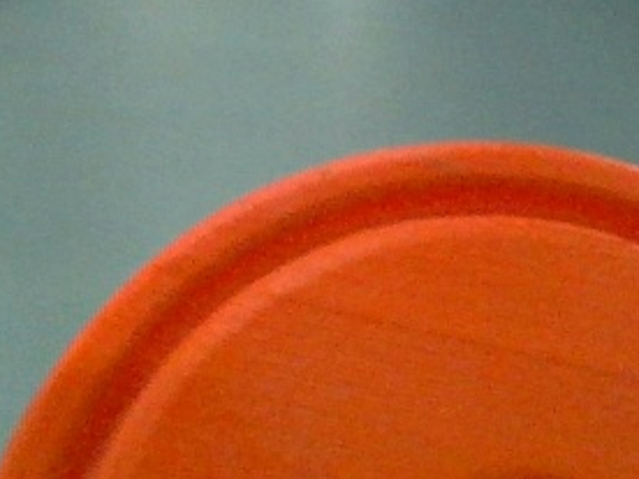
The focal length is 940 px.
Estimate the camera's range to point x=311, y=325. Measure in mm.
79 millimetres

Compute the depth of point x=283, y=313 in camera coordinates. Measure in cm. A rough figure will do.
8 centimetres

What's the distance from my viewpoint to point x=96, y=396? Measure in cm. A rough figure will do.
8 centimetres

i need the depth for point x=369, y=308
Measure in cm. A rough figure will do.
8 centimetres

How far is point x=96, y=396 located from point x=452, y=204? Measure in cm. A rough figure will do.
3 centimetres

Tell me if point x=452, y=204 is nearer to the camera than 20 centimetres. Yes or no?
Yes

